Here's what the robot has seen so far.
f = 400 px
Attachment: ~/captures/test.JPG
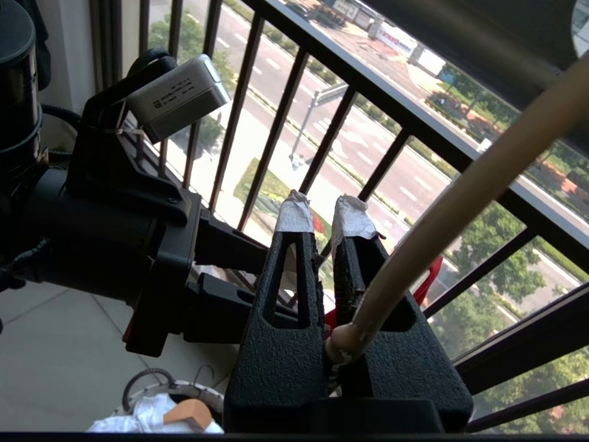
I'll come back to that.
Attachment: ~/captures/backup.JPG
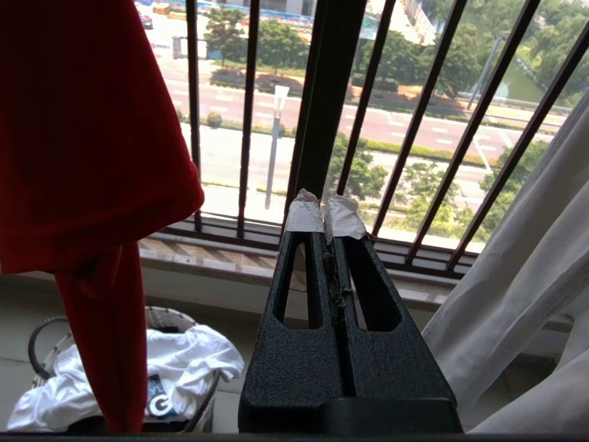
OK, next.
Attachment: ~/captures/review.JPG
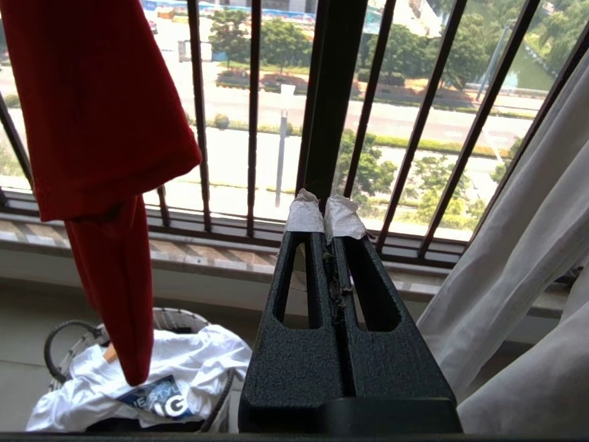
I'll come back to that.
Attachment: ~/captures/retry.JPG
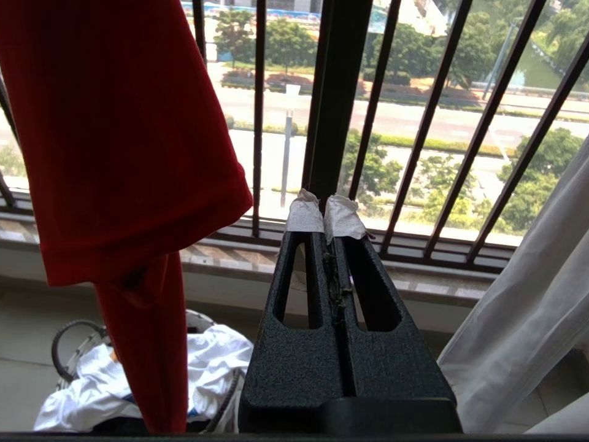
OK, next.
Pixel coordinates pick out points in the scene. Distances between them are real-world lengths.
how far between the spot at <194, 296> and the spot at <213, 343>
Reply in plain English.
As the crow flies, the spot at <194, 296> to the spot at <213, 343> is 0.289 m.
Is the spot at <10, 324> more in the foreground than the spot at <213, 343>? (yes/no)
No
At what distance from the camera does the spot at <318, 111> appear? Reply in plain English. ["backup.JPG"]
The z-distance from the camera to the spot at <318, 111> is 0.795 m.
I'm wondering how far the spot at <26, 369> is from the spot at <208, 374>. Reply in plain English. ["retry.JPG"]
A straight line from the spot at <208, 374> to the spot at <26, 369> would be 0.552 m long.
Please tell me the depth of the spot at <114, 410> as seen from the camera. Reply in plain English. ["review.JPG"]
The spot at <114, 410> lies at roughly 0.686 m from the camera.
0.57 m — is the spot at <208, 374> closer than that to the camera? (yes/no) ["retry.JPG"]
No
